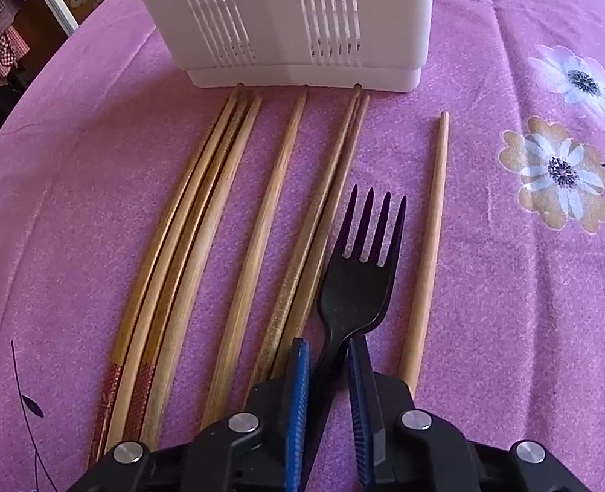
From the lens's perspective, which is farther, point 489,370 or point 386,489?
point 489,370

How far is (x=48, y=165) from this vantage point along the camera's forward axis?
0.21 m

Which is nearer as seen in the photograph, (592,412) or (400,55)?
(592,412)

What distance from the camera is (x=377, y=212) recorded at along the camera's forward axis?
0.482 feet

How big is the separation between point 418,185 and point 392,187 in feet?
0.04

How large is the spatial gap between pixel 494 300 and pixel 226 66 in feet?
0.56

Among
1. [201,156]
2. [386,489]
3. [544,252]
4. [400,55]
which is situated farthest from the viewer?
[201,156]

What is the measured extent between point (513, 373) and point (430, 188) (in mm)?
81

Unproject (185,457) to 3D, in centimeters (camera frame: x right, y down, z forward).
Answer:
(-2.8, 4.8, 7.3)

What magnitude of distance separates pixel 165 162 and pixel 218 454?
0.501 ft

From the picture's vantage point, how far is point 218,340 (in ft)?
0.45

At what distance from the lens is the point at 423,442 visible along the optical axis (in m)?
0.07

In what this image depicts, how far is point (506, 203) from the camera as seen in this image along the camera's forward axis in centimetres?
13.8

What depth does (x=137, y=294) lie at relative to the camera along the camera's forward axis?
150 mm

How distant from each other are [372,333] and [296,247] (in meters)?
0.04

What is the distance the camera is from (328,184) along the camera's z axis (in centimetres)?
15.4

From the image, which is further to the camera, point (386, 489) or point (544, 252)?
point (544, 252)

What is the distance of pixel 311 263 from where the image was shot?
0.465ft

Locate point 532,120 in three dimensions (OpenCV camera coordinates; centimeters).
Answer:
(11.4, -6.5, 15.3)

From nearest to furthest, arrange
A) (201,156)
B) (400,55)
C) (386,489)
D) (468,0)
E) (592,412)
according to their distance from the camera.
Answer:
(386,489) → (592,412) → (400,55) → (201,156) → (468,0)

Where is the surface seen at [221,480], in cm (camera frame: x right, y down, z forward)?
(-1.7, 4.6, 6.1)

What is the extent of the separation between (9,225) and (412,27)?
263mm

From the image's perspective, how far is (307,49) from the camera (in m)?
0.16
